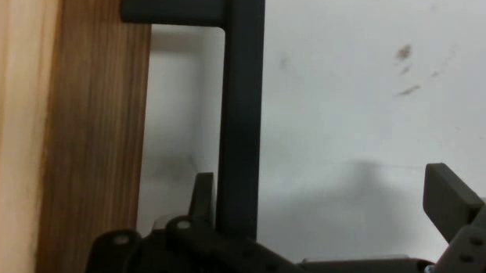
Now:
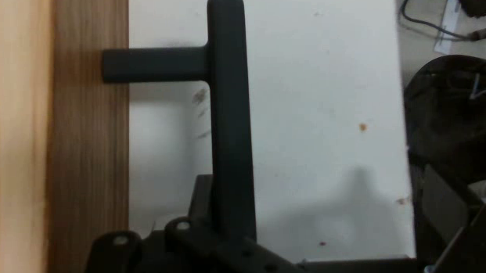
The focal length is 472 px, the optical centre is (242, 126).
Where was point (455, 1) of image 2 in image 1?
out of view
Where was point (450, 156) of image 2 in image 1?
out of view
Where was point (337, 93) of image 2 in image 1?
out of view
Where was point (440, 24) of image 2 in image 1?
out of view
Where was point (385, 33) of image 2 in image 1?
out of view
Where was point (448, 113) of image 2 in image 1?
out of view
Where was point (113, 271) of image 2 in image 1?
on the gripper
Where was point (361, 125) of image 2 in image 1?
out of view
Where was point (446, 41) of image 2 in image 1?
out of view
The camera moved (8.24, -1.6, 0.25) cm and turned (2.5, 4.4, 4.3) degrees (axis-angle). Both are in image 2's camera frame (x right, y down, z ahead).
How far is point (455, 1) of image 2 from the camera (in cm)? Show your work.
Match in image 1: out of view, so can't triangulate
Depth by eye: about 87.4 cm
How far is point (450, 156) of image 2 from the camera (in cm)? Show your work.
Match in image 1: out of view, so can't triangulate
Depth by eye: about 65.9 cm
